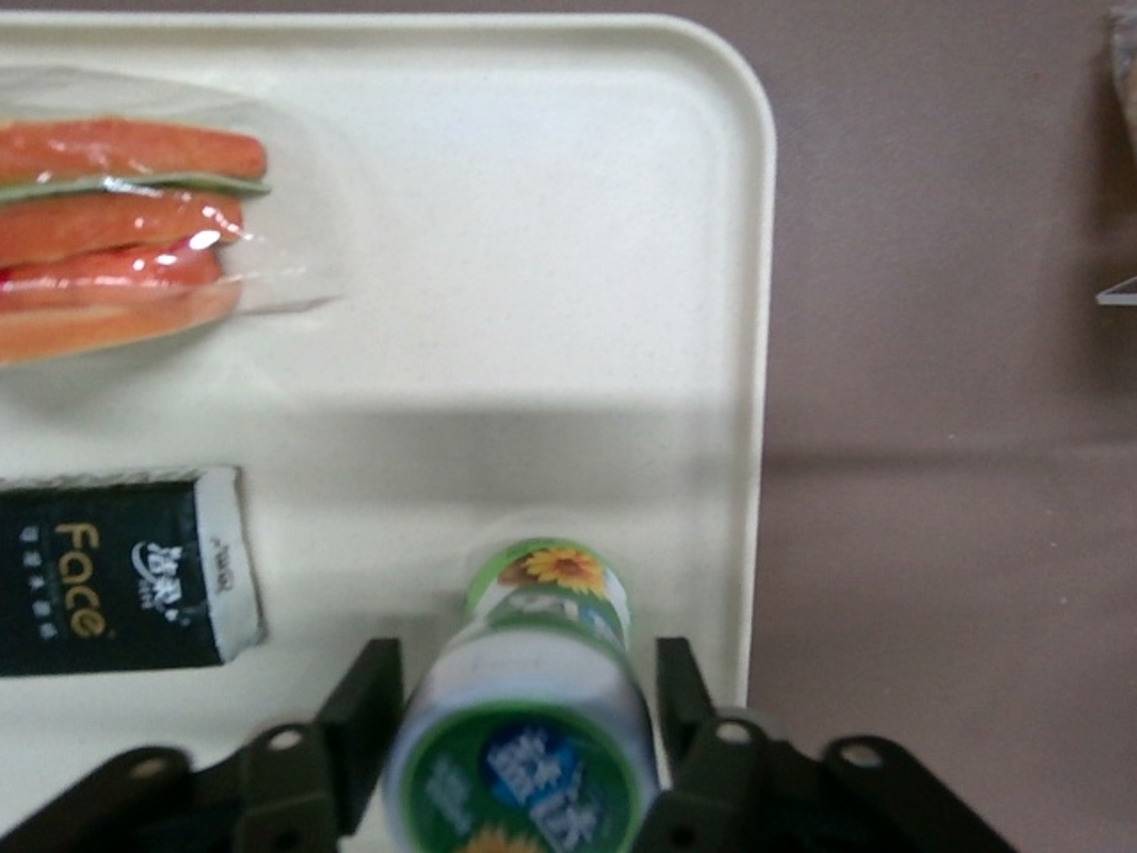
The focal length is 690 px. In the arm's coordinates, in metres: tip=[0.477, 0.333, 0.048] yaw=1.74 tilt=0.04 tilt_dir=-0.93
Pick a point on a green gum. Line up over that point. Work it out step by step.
Green gum: pixel (533, 709)
Where the gripper would land: (533, 662)
Gap right in the picture ≈ 0.003 m
Gap up in the picture ≈ 0.007 m, after correcting for the viewing angle (in raw pixels, the point is below the landing spot)
Picture right, in the arm's axes = (cos(yaw), sin(yaw)) = (cos(1.74), sin(1.74)) = (-0.168, 0.986)
Picture up, in the arm's axes = (-sin(yaw), cos(yaw)) = (-0.986, -0.168)
Move = gap right × picture right + gap up × picture up = 0.003 × (-0.168, 0.986) + 0.007 × (-0.986, -0.168) = (-0.007, 0.002) m
Goal = tip + move = (0.477, 0.333) + (-0.007, 0.002) = (0.470, 0.335) m
Length of the move = √((-0.007)² + 0.002²) = 0.007 m
Lined up before the move (within 0.02 m)? 0.007 < 0.02, so yes
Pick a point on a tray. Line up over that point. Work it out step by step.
Tray: pixel (533, 267)
Where the gripper would land: (533, 662)
Gap right in the picture ≈ -0.003 m
Gap up in the picture ≈ 0.092 m
Picture right, in the arm's axes = (cos(yaw), sin(yaw)) = (cos(1.74), sin(1.74)) = (-0.168, 0.986)
Picture up, in the arm's axes = (-sin(yaw), cos(yaw)) = (-0.986, -0.168)
Move = gap right × picture right + gap up × picture up = -0.003 × (-0.168, 0.986) + 0.092 × (-0.986, -0.168) = (-0.090, -0.018) m
Goal = tip + move = (0.477, 0.333) + (-0.090, -0.018) = (0.387, 0.315) m
Length of the move = √((-0.090)² + (-0.018)²) = 0.092 m
Lined up before the move (within 0.02 m)? 0.092 ≥ 0.02, so no
